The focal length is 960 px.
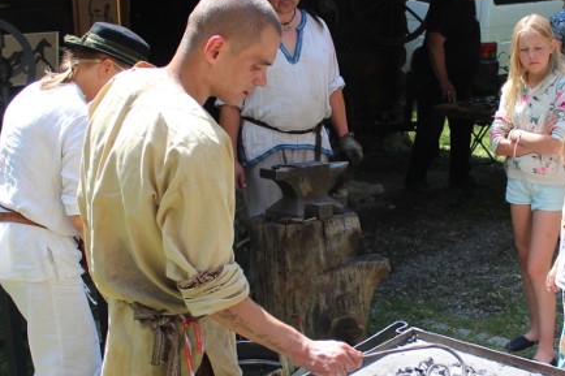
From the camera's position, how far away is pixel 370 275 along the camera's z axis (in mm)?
4475

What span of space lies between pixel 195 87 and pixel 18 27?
4087mm

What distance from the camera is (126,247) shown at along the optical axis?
2607 millimetres

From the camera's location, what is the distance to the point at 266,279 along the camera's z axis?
14.4ft

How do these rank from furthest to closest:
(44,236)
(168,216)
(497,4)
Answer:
(497,4) > (44,236) > (168,216)

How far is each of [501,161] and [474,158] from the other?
34 centimetres

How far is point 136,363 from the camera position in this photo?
8.84ft

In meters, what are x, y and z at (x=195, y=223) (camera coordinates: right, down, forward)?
(-0.21, 0.09, 2.39)

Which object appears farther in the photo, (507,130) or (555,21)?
(555,21)

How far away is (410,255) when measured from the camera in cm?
664

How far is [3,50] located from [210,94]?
12.4 feet

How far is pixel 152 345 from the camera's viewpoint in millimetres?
2664

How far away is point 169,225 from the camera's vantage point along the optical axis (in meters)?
2.41

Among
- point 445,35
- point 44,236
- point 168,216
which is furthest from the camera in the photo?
point 445,35

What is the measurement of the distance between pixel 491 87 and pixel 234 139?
4402 millimetres

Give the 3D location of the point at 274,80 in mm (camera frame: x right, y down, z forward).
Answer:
(-39, -524, 4716)

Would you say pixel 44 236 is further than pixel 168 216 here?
Yes

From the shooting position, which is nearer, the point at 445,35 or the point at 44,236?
the point at 44,236

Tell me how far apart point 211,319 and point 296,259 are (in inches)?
65.4

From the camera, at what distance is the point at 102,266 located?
2.64 metres

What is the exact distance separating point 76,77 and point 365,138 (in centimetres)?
619

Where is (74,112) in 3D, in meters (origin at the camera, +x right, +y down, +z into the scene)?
(-0.73, -0.27, 3.50)

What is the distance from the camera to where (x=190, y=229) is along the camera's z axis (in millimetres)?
2391
